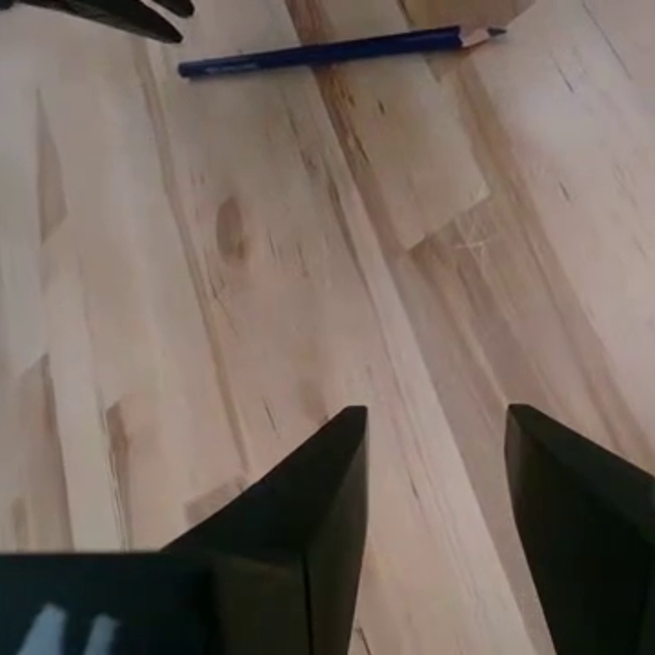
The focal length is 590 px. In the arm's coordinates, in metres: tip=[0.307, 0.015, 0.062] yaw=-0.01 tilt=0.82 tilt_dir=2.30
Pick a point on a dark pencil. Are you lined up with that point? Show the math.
Dark pencil: at (446, 37)
Going straight down, the gripper lands at: (573, 439)
Error right in the picture ≈ -0.033 m
Error up in the picture ≈ 0.140 m
Picture right, in the arm's axes = (cos(yaw), sin(yaw)) = (cos(-0.01), sin(-0.01)) = (1.000, -0.010)
Picture up, in the arm's axes = (-sin(yaw), cos(yaw)) = (0.010, 1.000)
Move = error right × picture right + error up × picture up = -0.033 × (1.000, -0.010) + 0.140 × (0.010, 1.000) = (-0.032, 0.140) m
Goal = tip + move = (0.307, 0.015) + (-0.032, 0.140) = (0.275, 0.155) m
Length of the move = √((-0.032)² + 0.140²) = 0.144 m
Lined up (within 0.02 m)? 0.144 ≥ 0.02, so no
